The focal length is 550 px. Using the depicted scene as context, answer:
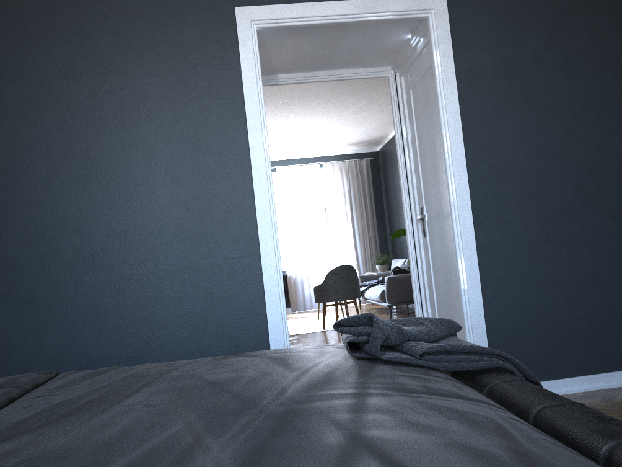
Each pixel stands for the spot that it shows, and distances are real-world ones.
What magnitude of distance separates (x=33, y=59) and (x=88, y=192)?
0.75 metres

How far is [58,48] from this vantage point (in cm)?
291

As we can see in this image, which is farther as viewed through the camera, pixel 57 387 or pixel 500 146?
pixel 500 146

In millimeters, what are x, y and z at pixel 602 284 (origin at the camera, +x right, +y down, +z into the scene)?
(1645, 287, 3092)

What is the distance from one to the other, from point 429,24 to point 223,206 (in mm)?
1539

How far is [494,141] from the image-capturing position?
10.1 feet

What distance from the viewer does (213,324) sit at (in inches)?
114

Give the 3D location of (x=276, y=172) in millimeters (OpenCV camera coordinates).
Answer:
(-673, -1188, 10781)

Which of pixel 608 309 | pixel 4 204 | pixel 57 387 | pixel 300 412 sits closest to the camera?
pixel 300 412

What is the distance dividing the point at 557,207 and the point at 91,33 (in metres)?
2.72

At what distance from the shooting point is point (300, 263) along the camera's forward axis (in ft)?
34.3

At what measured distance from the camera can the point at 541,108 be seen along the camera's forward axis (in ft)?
10.3

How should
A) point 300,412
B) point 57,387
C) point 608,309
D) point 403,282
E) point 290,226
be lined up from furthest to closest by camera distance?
point 290,226 → point 403,282 → point 608,309 → point 57,387 → point 300,412

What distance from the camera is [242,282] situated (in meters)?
2.91

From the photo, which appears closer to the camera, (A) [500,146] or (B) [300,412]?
(B) [300,412]

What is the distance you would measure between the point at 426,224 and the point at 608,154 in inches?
46.0

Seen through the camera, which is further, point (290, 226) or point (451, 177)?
point (290, 226)

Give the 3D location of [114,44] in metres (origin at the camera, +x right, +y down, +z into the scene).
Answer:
(-1.04, -1.00, 2.93)

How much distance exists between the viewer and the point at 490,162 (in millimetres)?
3079

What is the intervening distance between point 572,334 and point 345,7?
221cm

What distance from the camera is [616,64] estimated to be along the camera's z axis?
10.5 feet

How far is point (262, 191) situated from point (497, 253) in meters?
1.34

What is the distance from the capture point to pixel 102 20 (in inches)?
116
